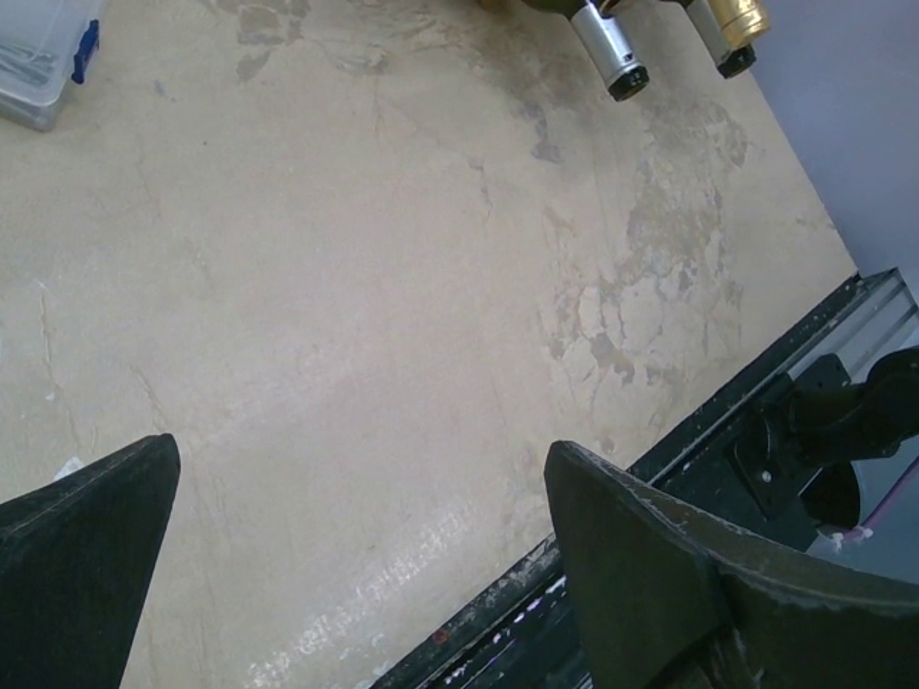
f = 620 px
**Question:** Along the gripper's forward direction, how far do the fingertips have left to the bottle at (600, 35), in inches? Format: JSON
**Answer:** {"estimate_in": 14.8}

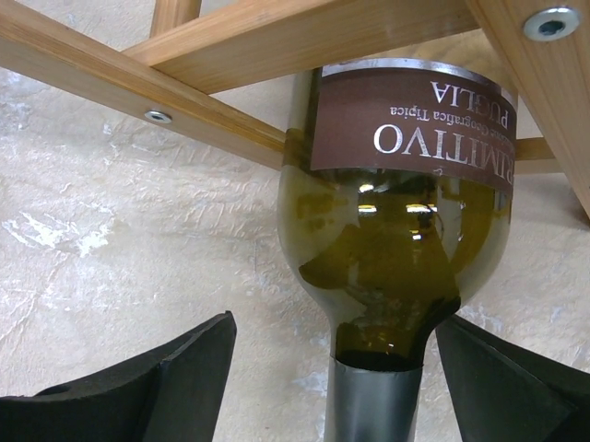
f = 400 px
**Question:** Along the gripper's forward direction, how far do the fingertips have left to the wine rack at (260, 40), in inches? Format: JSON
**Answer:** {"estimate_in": 0.4}

